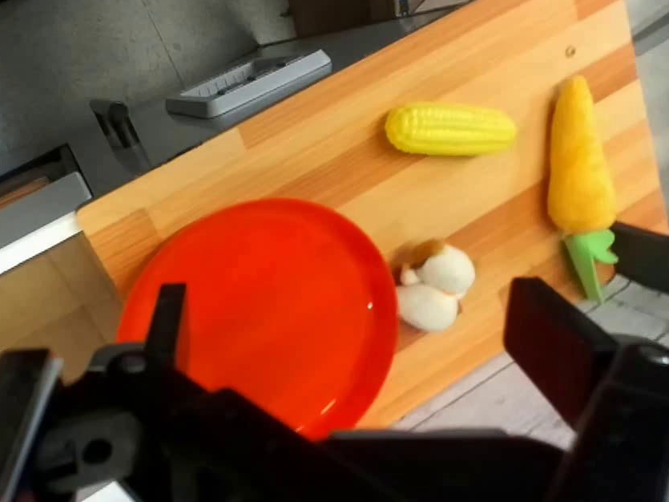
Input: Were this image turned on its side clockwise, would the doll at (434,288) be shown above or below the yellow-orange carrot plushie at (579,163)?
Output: above
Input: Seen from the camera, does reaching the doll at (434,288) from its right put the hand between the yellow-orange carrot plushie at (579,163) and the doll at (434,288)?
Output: yes
